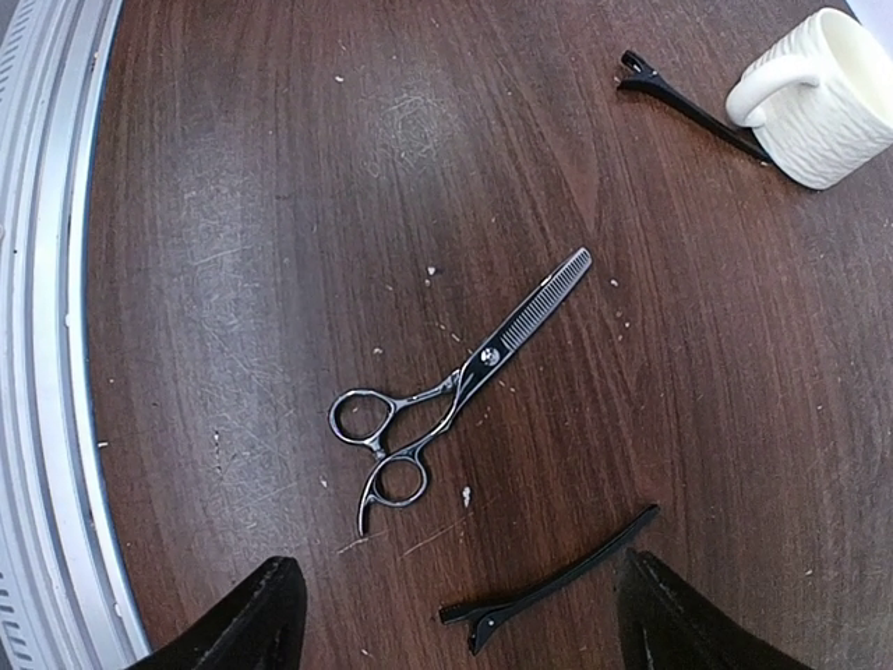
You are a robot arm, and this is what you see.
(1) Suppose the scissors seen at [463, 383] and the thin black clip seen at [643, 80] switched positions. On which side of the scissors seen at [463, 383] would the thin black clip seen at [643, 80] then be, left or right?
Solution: left
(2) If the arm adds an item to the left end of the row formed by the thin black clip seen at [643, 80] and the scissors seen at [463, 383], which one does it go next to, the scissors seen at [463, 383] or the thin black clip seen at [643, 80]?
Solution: the scissors
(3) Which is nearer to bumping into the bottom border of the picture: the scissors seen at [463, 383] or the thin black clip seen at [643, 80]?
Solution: the scissors
